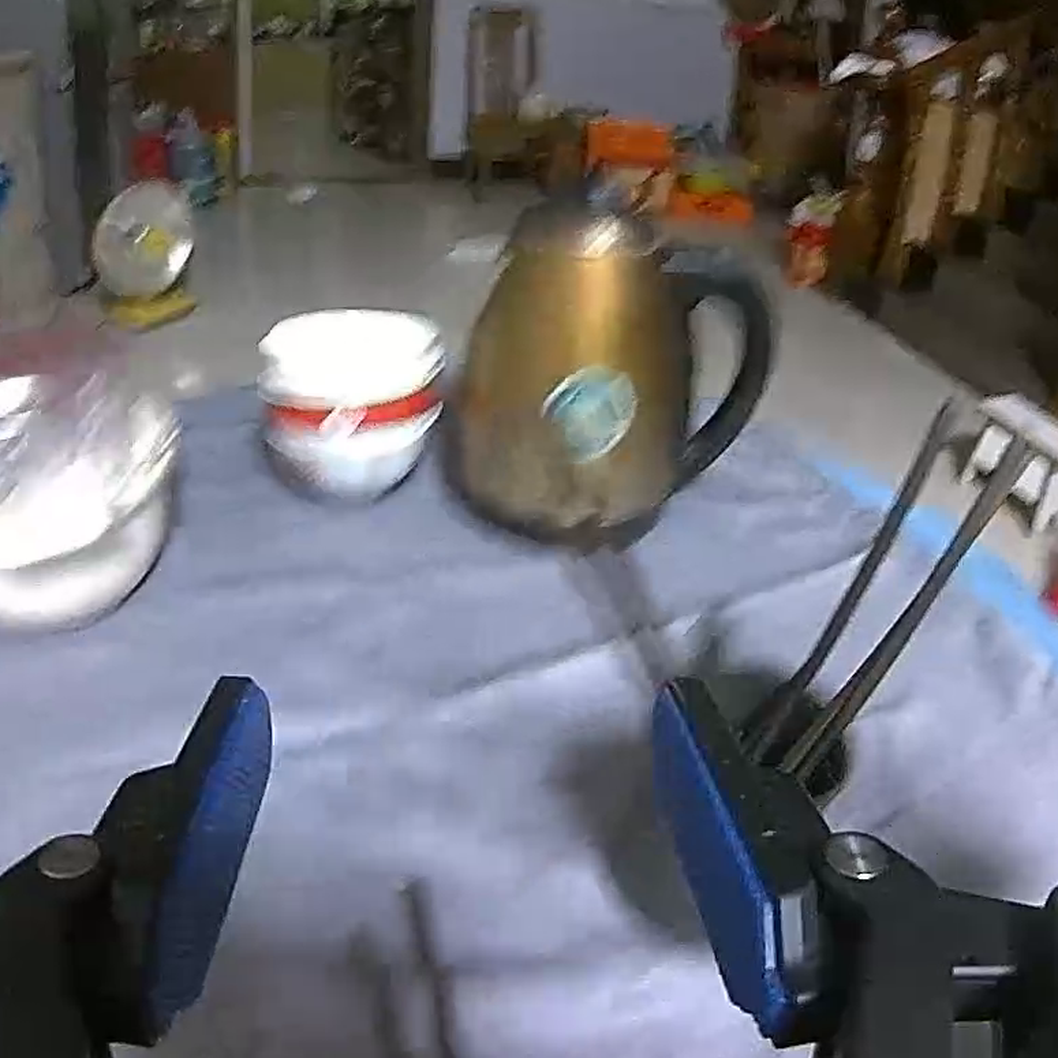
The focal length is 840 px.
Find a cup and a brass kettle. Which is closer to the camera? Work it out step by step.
Cup: pixel (806, 747), depth: about 29.1 cm
Brass kettle: pixel (594, 392), depth: about 50.0 cm
Compare the depths: 29.1 < 50.0
Closer: cup
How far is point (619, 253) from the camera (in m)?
0.485
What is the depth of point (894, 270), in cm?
289.8
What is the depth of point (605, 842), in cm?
35.7
